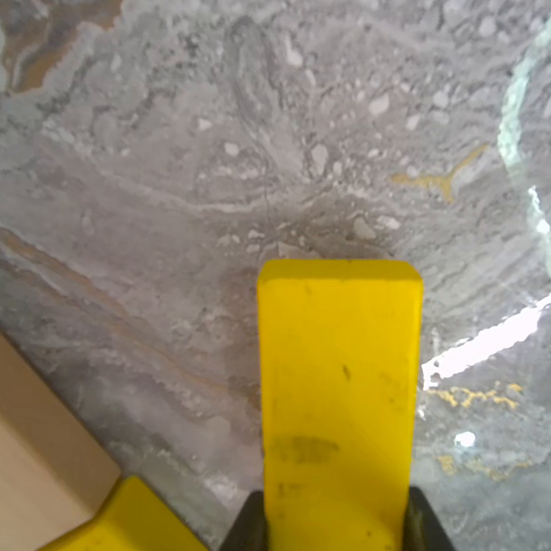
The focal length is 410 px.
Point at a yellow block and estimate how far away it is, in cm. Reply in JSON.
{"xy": [338, 310], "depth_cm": 7.2}
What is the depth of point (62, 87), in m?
0.08
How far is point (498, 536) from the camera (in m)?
0.12
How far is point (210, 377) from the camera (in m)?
0.10
